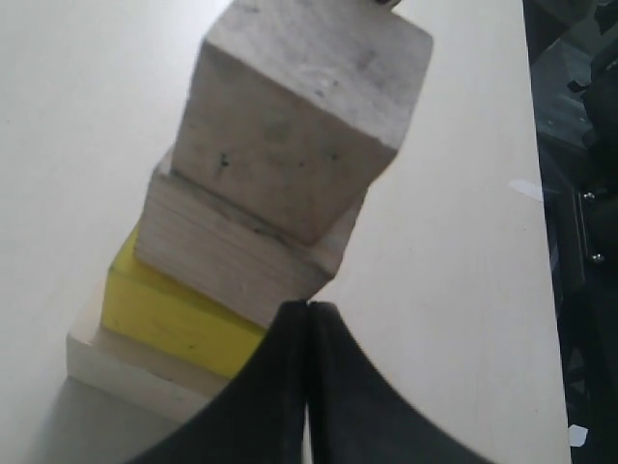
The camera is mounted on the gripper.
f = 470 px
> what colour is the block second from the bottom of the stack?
yellow
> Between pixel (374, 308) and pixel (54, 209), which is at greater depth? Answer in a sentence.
I'd go with pixel (374, 308).
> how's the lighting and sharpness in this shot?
The light is dim and flat, and the image is a bit soft.
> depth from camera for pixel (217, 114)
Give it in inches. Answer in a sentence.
It's about 3.5 in away.
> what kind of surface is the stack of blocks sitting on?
a plain, pale tabletop
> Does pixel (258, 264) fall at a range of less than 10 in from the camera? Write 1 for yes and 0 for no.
1
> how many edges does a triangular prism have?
nine
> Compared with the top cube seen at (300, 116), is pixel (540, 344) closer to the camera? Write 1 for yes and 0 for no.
0
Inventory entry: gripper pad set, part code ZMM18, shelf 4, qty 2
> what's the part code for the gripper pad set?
ZMM18
